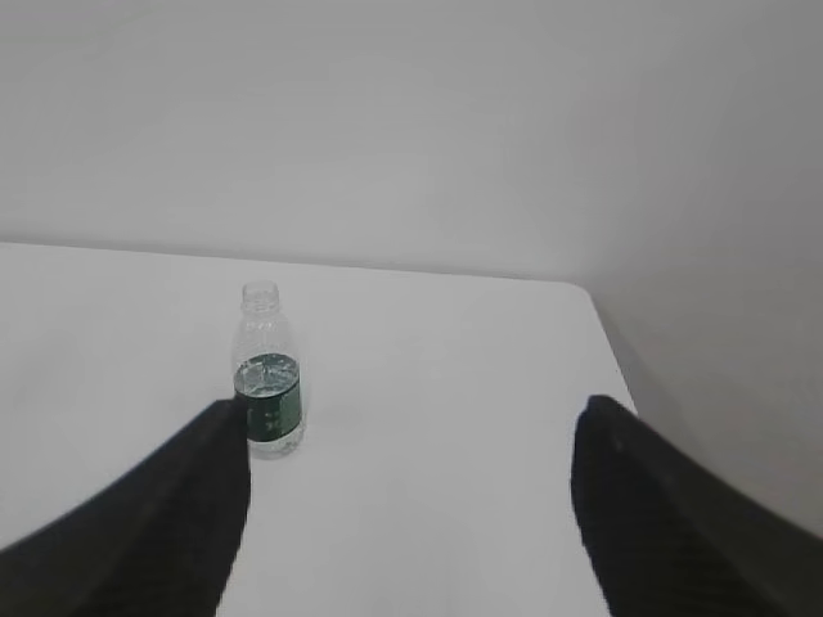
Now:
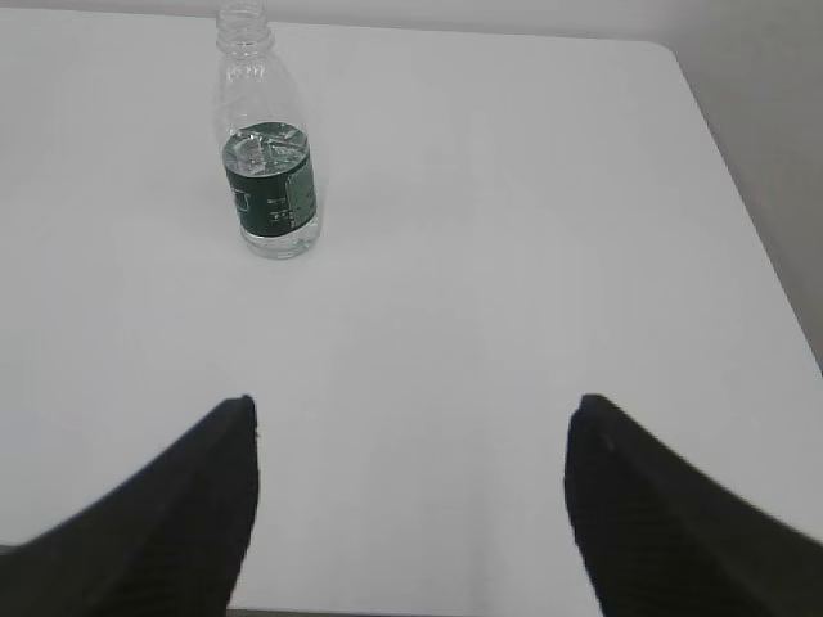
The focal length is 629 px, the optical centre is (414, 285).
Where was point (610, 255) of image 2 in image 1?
[531, 457]
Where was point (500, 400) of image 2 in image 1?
[439, 578]
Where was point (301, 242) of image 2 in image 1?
[288, 445]
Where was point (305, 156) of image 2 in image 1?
[296, 380]
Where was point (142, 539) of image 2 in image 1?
on the gripper
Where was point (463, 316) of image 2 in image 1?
[413, 508]
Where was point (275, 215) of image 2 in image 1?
[270, 425]
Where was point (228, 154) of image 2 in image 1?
[238, 380]
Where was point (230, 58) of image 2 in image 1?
[249, 316]
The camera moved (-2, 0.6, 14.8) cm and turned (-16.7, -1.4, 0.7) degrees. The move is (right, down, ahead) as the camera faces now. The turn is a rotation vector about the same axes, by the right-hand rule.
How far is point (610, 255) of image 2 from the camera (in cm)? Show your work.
Same point in image 1: (531, 457)
Lens distortion: small
With the camera's turn undone = (531, 457) rotated by (16.7, 1.4, -0.7) degrees = (544, 268)
Disparity in x = 544 - 610 = -66 px
Pixels from centre = 544 - 414 = 130 px
Depth = (focal length * move right - pixels from centre * move ahead) / disparity = (629 * (-2) - 130 * 14.8) / (-66) = (-1258 - 1924) / (-66) = -3182 / (-66) = 48.2 cm
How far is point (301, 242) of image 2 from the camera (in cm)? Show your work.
Same point in image 1: (288, 445)
Lens distortion: small
With the camera's turn undone = (288, 445) rotated by (16.7, 1.4, -0.7) degrees = (308, 259)
Disparity in y = 259 - 242 = 17 px
Pixels from centre = 259 - 285 = -26 px
Depth = (focal length * move down - pixels from centre * move ahead) / disparity = (629 * 0.6 - (-26) * 14.8) / 17 = (377.4 - (-384.8)) / 17 = 762.2 / 17 = 44.8 cm
